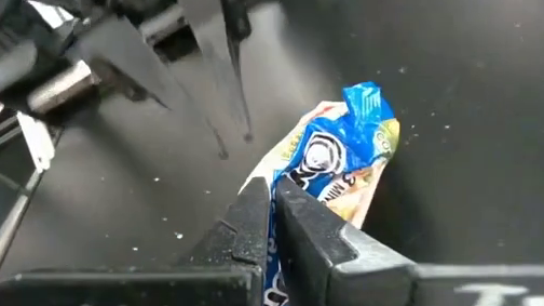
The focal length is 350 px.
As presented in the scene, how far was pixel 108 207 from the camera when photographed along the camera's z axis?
0.307 m

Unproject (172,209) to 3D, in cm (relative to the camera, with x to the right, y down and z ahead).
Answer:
(-7.7, 4.3, 26.7)

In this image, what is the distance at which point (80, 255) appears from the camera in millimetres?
283

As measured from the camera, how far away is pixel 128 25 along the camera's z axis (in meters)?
0.153

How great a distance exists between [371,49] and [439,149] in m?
0.110

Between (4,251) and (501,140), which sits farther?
(4,251)

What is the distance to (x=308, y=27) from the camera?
1.097ft

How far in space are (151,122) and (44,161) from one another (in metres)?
0.175

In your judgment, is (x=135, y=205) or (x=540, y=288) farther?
(x=135, y=205)

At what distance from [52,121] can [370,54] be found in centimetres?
44.8

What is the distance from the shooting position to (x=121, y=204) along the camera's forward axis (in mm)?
299

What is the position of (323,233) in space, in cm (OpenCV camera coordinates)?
(1.0, 1.6, 7.2)

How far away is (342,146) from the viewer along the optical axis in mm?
123

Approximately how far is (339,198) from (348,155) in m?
0.015

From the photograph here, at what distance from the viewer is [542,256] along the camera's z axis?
149 millimetres

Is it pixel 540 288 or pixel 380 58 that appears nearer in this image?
pixel 540 288

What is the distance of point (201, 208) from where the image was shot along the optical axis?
0.829 feet
